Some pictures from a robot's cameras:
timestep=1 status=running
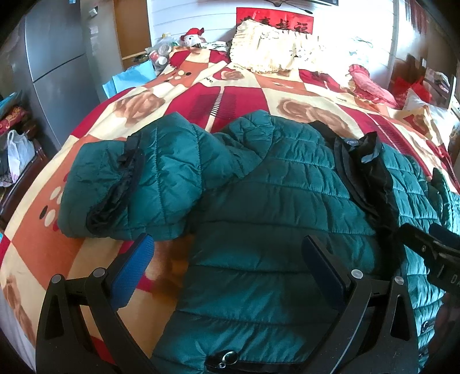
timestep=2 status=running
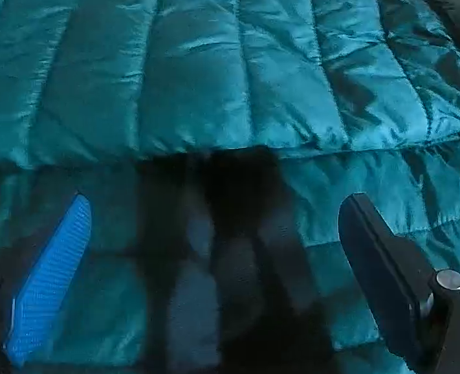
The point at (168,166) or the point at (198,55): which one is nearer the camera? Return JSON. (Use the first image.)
{"estimate": "point at (168,166)"}
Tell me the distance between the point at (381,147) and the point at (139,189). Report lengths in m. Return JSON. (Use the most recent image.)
{"estimate_m": 0.116}
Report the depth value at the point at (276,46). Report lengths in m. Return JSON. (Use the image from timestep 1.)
{"estimate_m": 0.700}
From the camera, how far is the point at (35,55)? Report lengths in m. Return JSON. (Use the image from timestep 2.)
{"estimate_m": 0.178}
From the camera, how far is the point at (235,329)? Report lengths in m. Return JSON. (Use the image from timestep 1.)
{"estimate_m": 0.105}
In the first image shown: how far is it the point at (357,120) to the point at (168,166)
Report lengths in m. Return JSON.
{"estimate_m": 0.499}
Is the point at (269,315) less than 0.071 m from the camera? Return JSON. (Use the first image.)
{"estimate": false}
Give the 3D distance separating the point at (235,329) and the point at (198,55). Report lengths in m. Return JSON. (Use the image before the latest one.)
{"estimate_m": 1.002}
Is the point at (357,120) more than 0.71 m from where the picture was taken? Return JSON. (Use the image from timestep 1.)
{"estimate": false}
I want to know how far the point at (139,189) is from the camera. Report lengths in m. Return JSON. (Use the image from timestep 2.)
{"estimate_m": 0.168}
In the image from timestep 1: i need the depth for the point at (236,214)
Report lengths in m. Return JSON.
{"estimate_m": 0.171}
